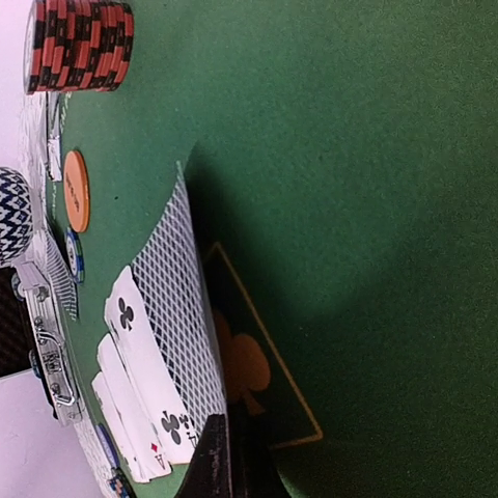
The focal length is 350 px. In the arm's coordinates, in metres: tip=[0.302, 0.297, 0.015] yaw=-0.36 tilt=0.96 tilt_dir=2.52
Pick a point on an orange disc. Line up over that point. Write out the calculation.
Orange disc: at (76, 182)
Where the gripper would land: (241, 423)
Error right in the image ≈ -0.140 m
Error up in the image ≈ 0.068 m
Image right, in the arm's axes = (cos(yaw), sin(yaw)) = (cos(-0.36), sin(-0.36)) = (0.936, -0.352)
Image up, in the arm's axes = (-sin(yaw), cos(yaw)) = (0.352, 0.936)
Move = error right · image right + error up · image up = -0.140 · (0.936, -0.352) + 0.068 · (0.352, 0.936) = (-0.107, 0.113) m
Target = tip + move = (0.302, 0.297) + (-0.107, 0.113) = (0.195, 0.410) m
Distance to move = √((-0.107)² + 0.113²) = 0.156 m
Lined up before the move (within 0.02 m)? 0.156 ≥ 0.02, so no
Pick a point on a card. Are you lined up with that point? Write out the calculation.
Card: at (149, 453)
Where the gripper would land: (241, 423)
Error right in the image ≈ -0.074 m
Error up in the image ≈ -0.075 m
Image right, in the arm's axes = (cos(yaw), sin(yaw)) = (cos(-0.36), sin(-0.36)) = (0.936, -0.352)
Image up, in the arm's axes = (-sin(yaw), cos(yaw)) = (0.352, 0.936)
Move = error right · image right + error up · image up = -0.074 · (0.936, -0.352) + (-0.075) · (0.352, 0.936) = (-0.096, -0.044) m
Target = tip + move = (0.302, 0.297) + (-0.096, -0.044) = (0.206, 0.253) m
Distance to move = √((-0.096)² + (-0.044)²) = 0.106 m
Lined up (within 0.02 m)? 0.106 ≥ 0.02, so no
